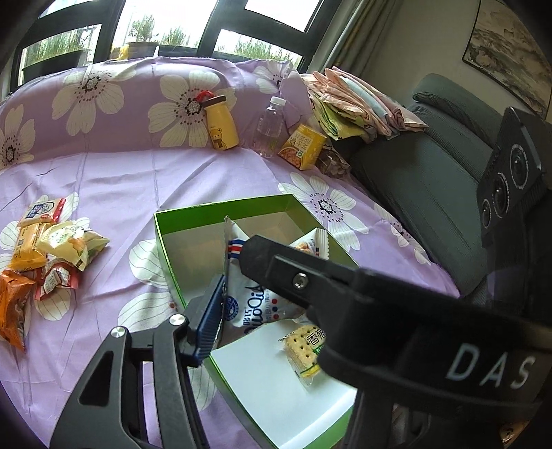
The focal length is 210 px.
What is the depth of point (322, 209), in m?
0.46
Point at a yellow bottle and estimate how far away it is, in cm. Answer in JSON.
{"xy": [221, 125], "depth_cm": 46.2}
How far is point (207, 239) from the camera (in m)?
0.27
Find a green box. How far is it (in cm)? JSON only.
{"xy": [192, 242], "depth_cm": 26.0}
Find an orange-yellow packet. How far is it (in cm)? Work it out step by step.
Position in the image: (302, 150)
Endpoints: (287, 139), (318, 155)
Apparent size = sqrt((318 - 287)^2 + (155 - 139)^2) = 35 px
True size: about 9.6 cm
Distance = focal length * true size / apparent size = 210 * 9.6 / 35 = 57.6 cm
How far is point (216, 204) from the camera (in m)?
0.24
